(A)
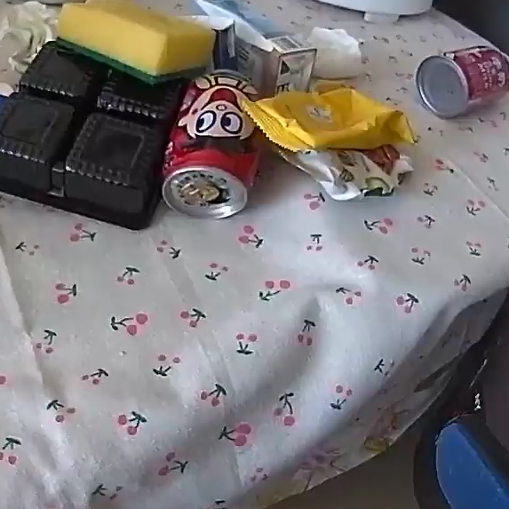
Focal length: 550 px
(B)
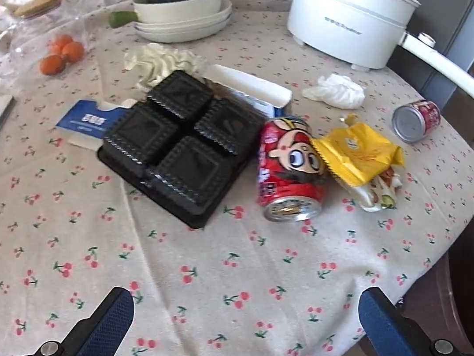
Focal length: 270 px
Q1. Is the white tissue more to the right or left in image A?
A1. Left

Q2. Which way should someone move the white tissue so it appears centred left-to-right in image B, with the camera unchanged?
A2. Left

